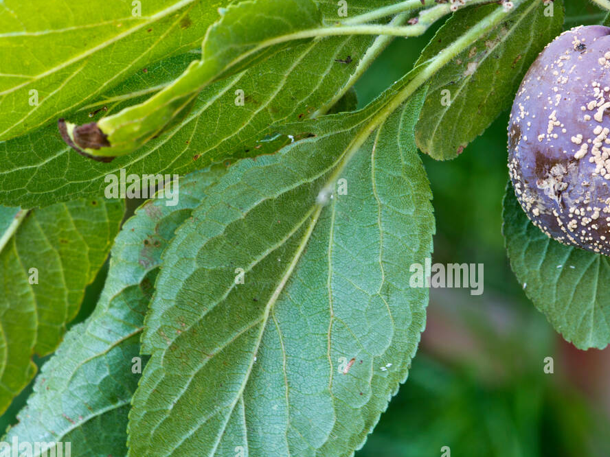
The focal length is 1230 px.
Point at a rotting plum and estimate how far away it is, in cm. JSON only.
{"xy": [597, 143], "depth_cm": 20.7}
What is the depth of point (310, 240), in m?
0.223
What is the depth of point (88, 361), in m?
0.247
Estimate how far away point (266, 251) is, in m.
0.220
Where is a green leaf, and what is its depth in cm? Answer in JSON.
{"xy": [282, 327], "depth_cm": 22.4}
